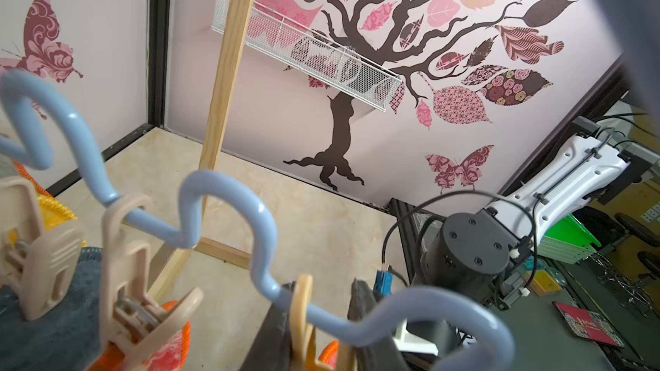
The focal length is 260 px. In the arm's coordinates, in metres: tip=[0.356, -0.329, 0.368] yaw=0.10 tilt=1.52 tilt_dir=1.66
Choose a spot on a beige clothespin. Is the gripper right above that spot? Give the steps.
Beige clothespin: pixel (302, 322)
Going straight down, the gripper lands: below the picture
Offset right in the picture ≈ -0.010 m
Offset up in the picture ≈ -0.017 m (measured parallel to the ground, though from here the point appears above the landing spot)
Picture right, in the arm's axes = (cos(yaw), sin(yaw)) = (cos(0.10), sin(0.10)) = (0.995, 0.100)
Picture up, in the arm's axes = (-sin(yaw), cos(yaw)) = (-0.100, 0.995)
Move = offset right × picture right + offset up × picture up = -0.010 × (0.995, 0.100) + (-0.017) × (-0.100, 0.995) = (-0.008, -0.018) m
Target = tip + move = (0.356, -0.329) + (-0.008, -0.018) = (0.348, -0.347) m
Distance to move = √((-0.008)² + (-0.018)²) = 0.01970 m
Lined up (within 0.02 m)? 0.01970 < 0.02, so yes
